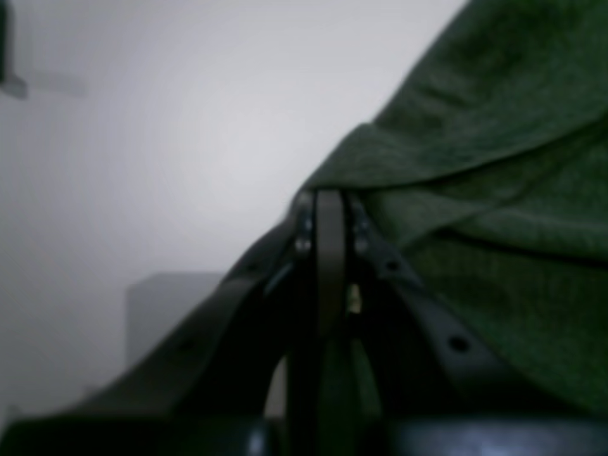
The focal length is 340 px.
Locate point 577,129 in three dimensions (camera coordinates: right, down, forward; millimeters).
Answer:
(99, -36, 117)

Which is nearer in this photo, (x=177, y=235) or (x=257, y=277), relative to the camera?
(x=257, y=277)

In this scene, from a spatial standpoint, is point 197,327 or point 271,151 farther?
point 271,151

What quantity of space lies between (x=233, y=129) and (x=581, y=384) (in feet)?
0.540

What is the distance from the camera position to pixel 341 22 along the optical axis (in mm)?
136

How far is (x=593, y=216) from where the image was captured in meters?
0.117

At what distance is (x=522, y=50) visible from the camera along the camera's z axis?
0.122m

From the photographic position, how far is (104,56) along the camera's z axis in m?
0.152

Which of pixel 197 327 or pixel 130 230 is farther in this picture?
pixel 130 230

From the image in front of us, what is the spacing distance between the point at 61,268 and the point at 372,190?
0.442ft

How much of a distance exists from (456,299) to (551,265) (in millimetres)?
36

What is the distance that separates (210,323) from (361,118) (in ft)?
0.324

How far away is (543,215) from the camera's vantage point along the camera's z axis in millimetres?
119

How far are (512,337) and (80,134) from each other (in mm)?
192

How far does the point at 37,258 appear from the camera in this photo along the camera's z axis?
0.502 ft

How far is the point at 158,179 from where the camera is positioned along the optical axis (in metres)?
0.148

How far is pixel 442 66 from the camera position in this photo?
12.5cm

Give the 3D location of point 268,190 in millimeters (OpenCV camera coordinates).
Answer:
(-14, -15, 140)

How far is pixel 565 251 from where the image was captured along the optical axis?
0.116 m

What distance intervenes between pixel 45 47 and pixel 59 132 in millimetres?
38

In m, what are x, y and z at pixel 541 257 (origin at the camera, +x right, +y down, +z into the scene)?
(0.086, 0.011, 0.119)
